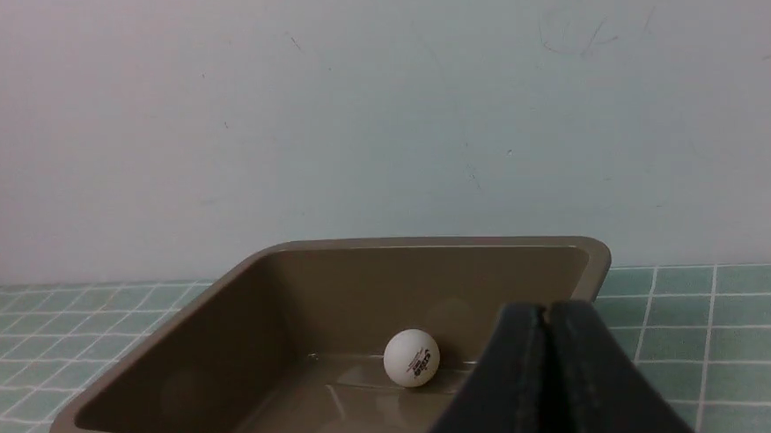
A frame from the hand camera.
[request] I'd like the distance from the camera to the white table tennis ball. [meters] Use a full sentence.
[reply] Seen from the camera, the white table tennis ball lies at a depth of 0.568 metres.
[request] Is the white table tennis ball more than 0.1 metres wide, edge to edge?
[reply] no
